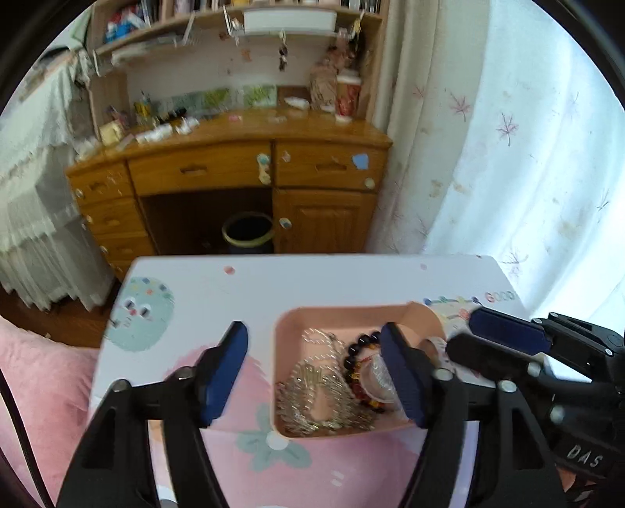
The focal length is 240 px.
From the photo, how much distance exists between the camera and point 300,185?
71.3 centimetres

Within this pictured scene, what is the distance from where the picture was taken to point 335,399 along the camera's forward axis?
0.698ft

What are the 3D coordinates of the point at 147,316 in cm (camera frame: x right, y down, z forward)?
(-21.5, 6.7, 25.7)

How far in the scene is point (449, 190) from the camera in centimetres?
40.6

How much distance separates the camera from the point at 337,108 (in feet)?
2.39

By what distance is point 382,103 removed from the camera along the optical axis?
67.6 centimetres

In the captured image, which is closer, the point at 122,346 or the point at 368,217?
the point at 122,346

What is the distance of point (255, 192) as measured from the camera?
1130mm

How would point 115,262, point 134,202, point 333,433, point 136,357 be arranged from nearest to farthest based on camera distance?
1. point 333,433
2. point 136,357
3. point 134,202
4. point 115,262

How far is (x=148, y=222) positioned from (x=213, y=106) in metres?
0.64

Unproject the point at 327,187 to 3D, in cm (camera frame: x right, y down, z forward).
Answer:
(4.9, -24.3, 72.6)

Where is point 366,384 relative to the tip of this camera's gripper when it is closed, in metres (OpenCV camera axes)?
(0.054, 0.081, 0.078)

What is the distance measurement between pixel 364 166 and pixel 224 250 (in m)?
0.94

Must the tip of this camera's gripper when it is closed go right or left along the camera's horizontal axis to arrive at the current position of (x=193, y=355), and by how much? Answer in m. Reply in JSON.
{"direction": "left", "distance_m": 0.133}

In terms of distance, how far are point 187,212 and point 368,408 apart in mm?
1186

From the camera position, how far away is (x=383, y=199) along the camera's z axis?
76.7 centimetres

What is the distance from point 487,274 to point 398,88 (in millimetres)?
588

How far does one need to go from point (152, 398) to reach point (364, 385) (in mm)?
193

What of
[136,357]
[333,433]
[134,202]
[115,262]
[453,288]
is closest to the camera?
[333,433]

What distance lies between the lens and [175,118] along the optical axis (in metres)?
0.76

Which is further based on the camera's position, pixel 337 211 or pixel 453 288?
pixel 337 211

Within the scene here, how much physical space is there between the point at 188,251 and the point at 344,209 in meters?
0.87

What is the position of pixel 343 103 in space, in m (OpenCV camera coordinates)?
(0.111, -0.567, 0.701)

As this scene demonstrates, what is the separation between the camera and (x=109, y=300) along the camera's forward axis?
91.5 centimetres

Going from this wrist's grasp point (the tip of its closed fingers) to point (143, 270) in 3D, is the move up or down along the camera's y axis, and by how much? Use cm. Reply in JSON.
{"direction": "up", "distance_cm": 2.7}

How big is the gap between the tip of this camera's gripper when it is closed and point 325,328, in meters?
0.14

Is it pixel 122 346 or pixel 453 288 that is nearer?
pixel 122 346
